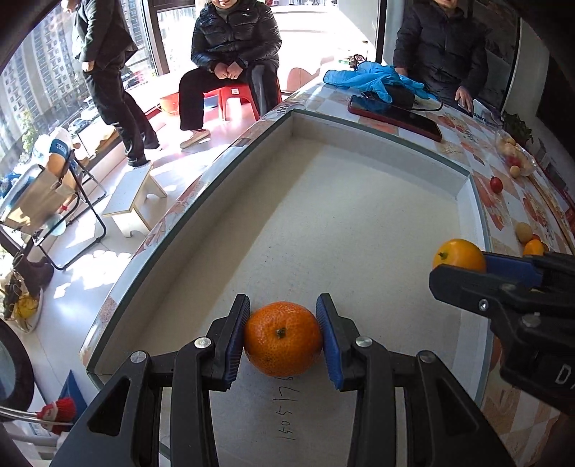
1. The mandarin at (283, 340) and the white tray at (359, 234): which of them is farther from the lens?
1. the white tray
2. the mandarin
1.
2. Is the spot at (304, 253) more in the foreground than the spot at (383, 310)?
1. No
2. Yes
1.
3. Next: the spot at (365, 275) or the spot at (235, 107), which is closer to the camera?
1. the spot at (365, 275)
2. the spot at (235, 107)
1.
4. Which sits in front relative to the camera, the spot at (422, 328) or the spot at (432, 223)?
1. the spot at (432, 223)
2. the spot at (422, 328)
2.
5. Please report the distance between the lens and the spot at (279, 170).
1. 0.198 meters
2. 0.690 meters
3. 0.370 meters
1.
